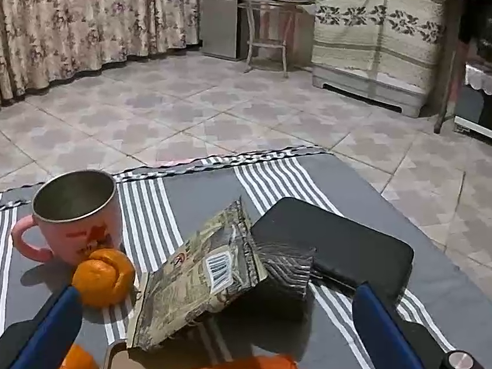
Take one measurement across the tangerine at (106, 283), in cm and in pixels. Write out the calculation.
Physical size ~ 4.8 cm
Edges: (89, 252), (119, 304)
Size in the image = sqrt((119 - 89)**2 + (304 - 252)**2) = 60 px
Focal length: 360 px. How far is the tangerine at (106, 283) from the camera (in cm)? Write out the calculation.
Distance = focal length * physical size / size in the image = 360 * 4.8 / 60 = 28.8 cm
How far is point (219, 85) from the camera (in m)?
2.217
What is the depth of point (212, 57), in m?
2.799
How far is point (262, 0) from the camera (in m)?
2.144
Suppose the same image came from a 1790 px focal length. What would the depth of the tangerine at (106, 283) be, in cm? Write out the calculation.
Distance = focal length * physical size / size in the image = 1790 * 4.8 / 60 = 143.2 cm
